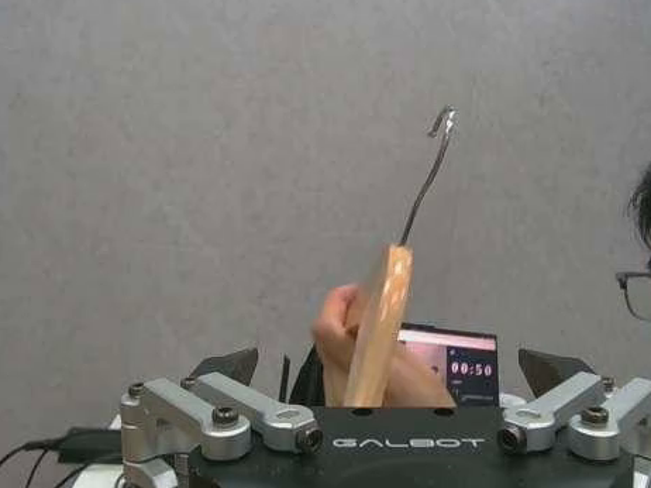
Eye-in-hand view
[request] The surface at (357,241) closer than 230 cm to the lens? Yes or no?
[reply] yes
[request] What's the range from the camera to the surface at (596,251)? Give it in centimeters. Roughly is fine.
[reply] roughly 124 cm
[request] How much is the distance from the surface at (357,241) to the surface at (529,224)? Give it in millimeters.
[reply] roughly 397 mm
